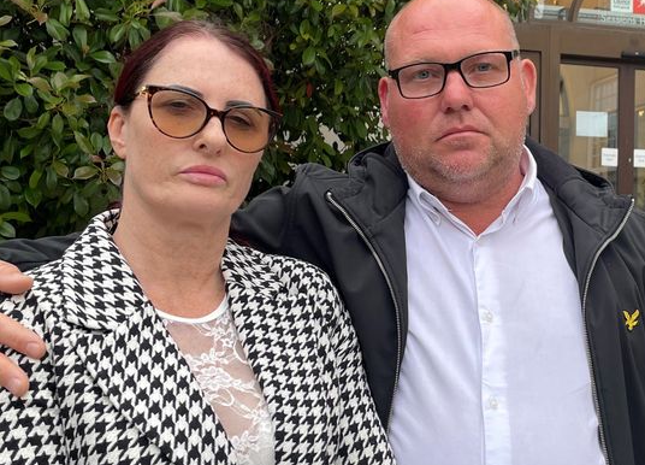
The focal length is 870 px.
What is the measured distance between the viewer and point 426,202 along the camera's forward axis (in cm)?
224

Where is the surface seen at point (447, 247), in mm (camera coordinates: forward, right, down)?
(2180, 312, 38)

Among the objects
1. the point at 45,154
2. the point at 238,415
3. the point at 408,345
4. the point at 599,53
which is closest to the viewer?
the point at 238,415

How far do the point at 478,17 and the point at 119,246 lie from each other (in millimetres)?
1116

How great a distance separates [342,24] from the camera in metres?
4.41

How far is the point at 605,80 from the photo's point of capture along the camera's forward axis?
1001cm

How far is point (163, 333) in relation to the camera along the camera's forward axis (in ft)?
5.05

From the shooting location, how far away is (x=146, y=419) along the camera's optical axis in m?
1.40

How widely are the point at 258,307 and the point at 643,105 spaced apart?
938cm

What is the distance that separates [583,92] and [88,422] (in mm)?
9392

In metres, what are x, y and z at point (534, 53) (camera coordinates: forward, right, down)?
(9.66, 2.32, -1.95)

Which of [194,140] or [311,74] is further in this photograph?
[311,74]

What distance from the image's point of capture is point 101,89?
3.67 m

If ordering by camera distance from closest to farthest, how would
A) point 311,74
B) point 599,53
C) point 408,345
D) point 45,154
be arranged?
point 408,345, point 45,154, point 311,74, point 599,53

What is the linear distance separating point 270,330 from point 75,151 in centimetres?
204

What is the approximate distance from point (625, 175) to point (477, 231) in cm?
846

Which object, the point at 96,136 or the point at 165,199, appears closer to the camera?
the point at 165,199

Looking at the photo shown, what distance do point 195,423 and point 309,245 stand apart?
2.74 feet

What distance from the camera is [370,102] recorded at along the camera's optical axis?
4950mm

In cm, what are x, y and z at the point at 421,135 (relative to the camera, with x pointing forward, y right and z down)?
(222, 25, -24)

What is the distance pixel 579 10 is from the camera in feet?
32.6

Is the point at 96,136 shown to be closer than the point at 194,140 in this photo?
No

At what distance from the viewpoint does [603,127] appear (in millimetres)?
10010
